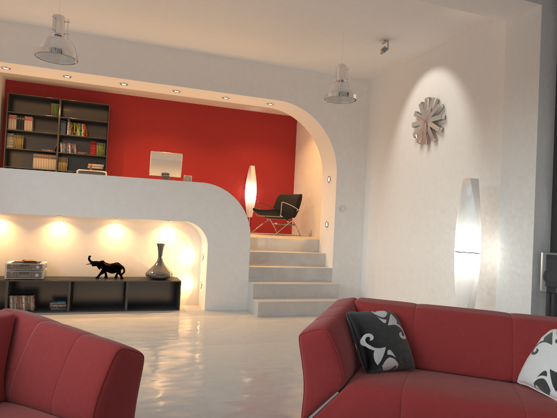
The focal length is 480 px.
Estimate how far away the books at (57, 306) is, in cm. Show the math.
Endpoints: (49, 306), (66, 306)
Physical span ~ 22.0 cm
Span in pixels = 66 - 49 = 17 px
Distance from the camera = focal length * physical span / span in pixels = 480 * 22.0 / 17 = 621.2 cm
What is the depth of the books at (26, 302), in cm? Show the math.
Endpoints: (27, 295), (26, 310)
Physical span ~ 19.1 cm
Span in pixels = sqrt((27 - 26)**2 + (310 - 295)**2) = 15 px
Distance from the camera = focal length * physical span / span in pixels = 480 * 19.1 / 15 = 611.2 cm
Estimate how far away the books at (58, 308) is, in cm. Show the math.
Endpoints: (50, 308), (66, 308)
Physical span ~ 21.1 cm
Span in pixels = 66 - 50 = 16 px
Distance from the camera = focal length * physical span / span in pixels = 480 * 21.1 / 16 = 633.0 cm
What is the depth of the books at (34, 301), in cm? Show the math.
Endpoints: (33, 294), (33, 311)
Physical span ~ 21.1 cm
Span in pixels = 311 - 294 = 17 px
Distance from the camera = focal length * physical span / span in pixels = 480 * 21.1 / 17 = 595.8 cm
